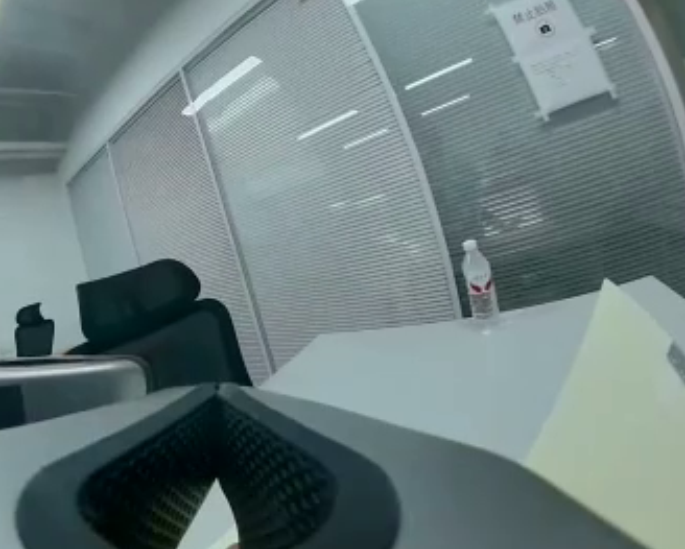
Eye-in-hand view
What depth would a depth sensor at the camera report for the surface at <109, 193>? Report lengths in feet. 6.8
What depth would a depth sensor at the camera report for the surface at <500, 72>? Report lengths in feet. 3.6
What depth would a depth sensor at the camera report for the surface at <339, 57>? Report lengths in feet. 4.2
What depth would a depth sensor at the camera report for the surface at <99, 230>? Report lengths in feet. 7.4
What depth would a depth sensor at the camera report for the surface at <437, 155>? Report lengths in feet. 4.2
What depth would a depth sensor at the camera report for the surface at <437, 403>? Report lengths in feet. 1.9
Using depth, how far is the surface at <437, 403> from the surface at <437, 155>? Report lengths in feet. 3.3
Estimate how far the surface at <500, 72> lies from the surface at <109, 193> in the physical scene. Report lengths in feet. 8.9
